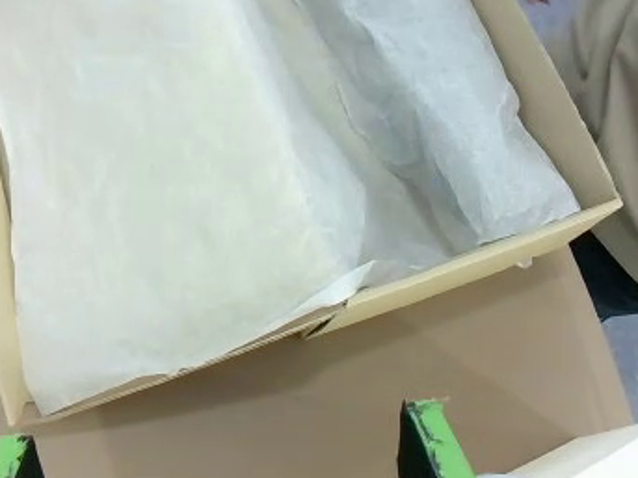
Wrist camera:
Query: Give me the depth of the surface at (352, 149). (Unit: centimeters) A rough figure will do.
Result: 52 cm
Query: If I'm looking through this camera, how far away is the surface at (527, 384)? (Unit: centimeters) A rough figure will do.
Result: 49 cm
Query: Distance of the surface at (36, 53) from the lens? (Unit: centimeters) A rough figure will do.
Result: 44 cm
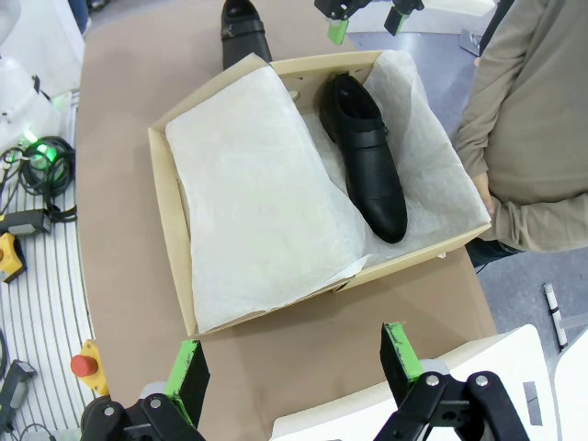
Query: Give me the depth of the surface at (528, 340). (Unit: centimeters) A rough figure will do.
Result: 32 cm
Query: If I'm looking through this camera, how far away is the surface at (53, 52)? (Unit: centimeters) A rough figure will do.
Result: 134 cm
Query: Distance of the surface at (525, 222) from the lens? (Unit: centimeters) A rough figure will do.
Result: 51 cm
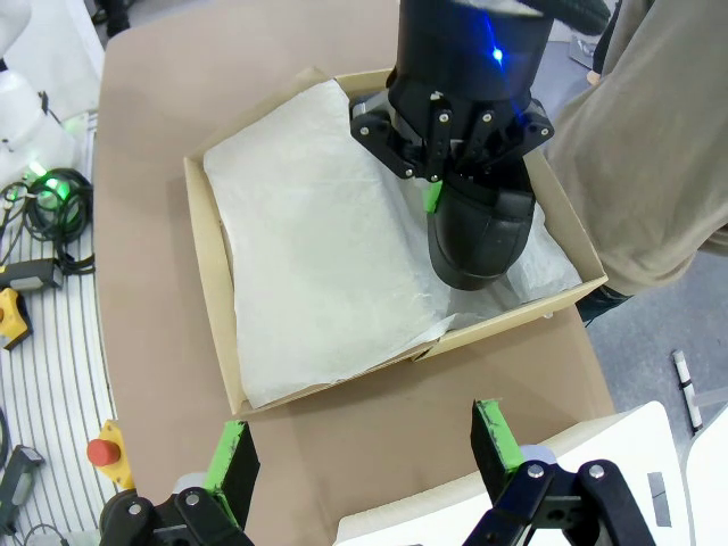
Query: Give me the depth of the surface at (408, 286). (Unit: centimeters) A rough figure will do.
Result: 37 cm
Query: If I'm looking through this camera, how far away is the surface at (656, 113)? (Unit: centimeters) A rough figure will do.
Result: 41 cm
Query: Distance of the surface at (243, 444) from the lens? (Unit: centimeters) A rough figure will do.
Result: 12 cm
